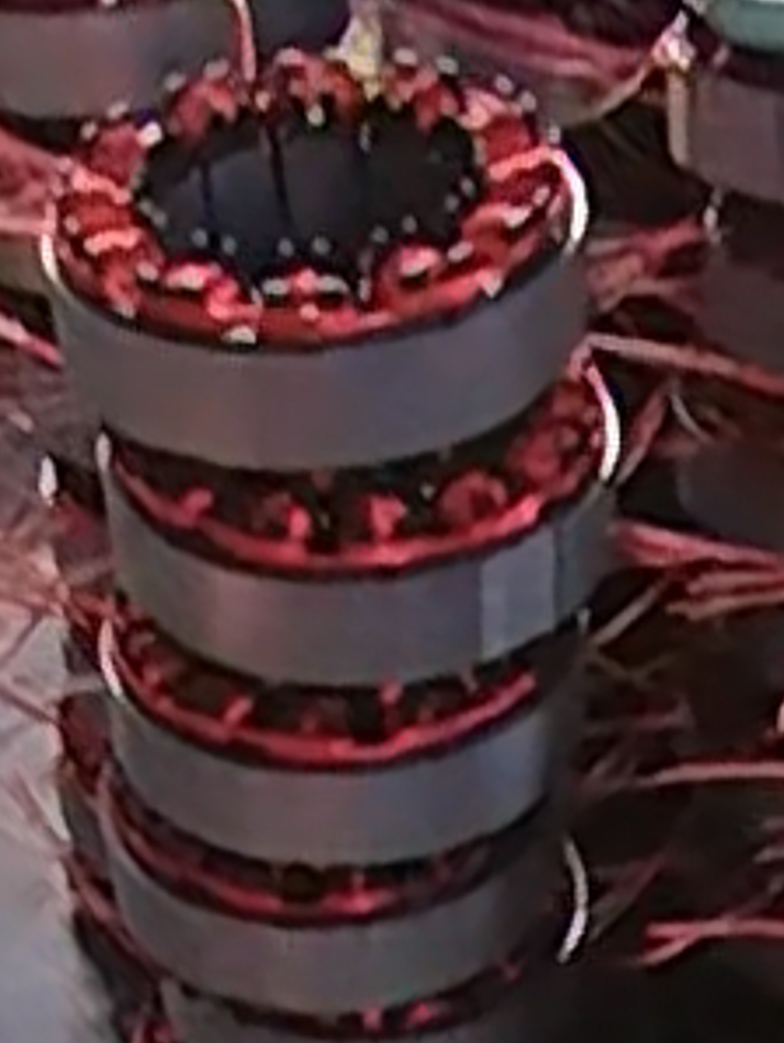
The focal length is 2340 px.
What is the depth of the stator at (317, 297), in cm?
39.3
